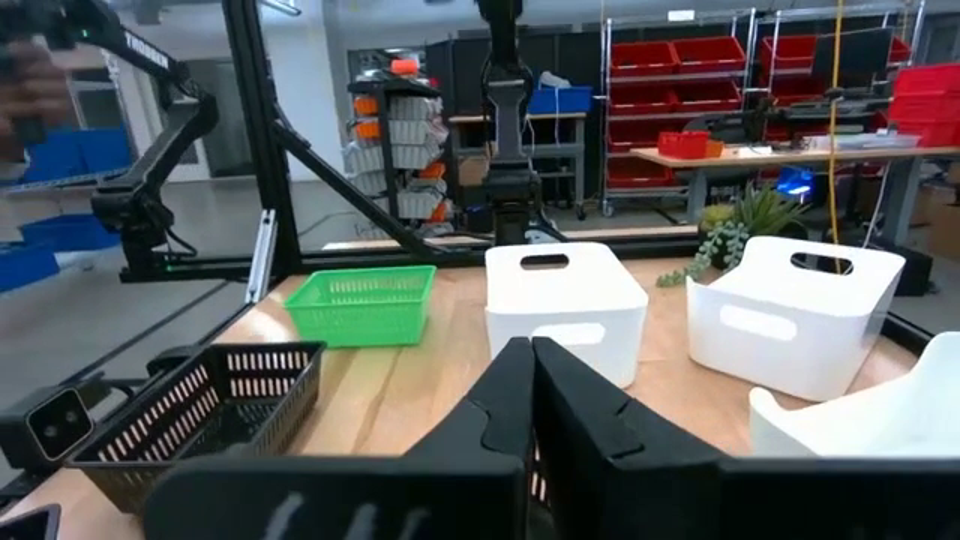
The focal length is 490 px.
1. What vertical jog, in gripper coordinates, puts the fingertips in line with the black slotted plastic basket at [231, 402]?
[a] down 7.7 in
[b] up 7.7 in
a
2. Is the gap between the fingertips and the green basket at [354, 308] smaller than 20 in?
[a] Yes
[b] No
a
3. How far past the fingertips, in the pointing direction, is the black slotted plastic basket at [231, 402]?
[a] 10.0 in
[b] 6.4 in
a
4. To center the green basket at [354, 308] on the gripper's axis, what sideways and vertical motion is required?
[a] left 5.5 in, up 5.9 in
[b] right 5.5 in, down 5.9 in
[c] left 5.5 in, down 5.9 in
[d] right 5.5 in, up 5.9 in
c
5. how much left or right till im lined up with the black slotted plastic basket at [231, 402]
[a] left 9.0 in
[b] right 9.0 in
a
